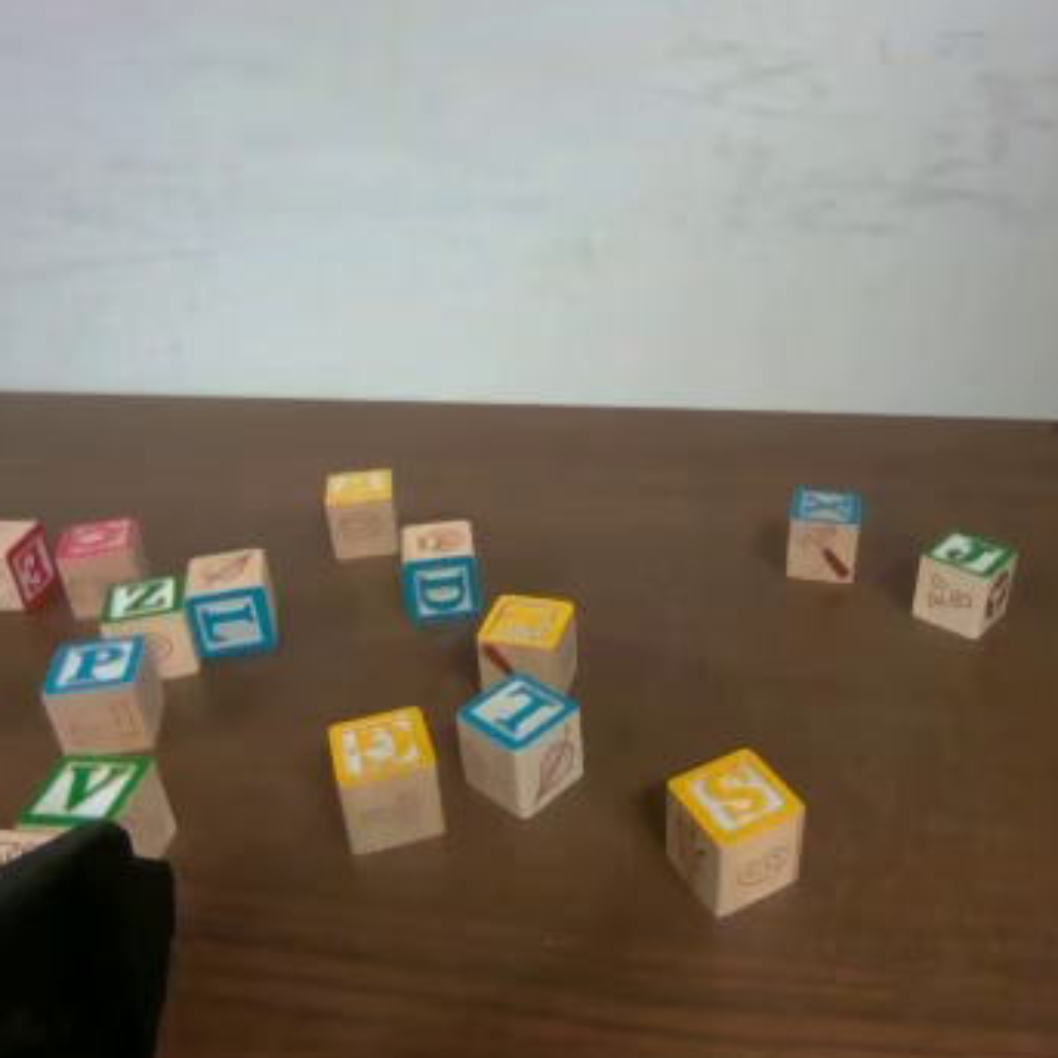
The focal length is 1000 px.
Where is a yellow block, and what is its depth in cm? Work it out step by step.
Position in the image: (738, 797)
Opposite edges: (695, 815), (778, 779)
Span in pixels = sqrt((778 - 695)^2 + (815 - 779)^2) = 90 px
True span ≈ 2.8 cm
Distance from the camera = focal length * true span / span in pixels = 1000 * 2.8 / 90 = 31.1 cm
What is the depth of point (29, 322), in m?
0.65
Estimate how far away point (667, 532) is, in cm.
50.5
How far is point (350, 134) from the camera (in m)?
0.58
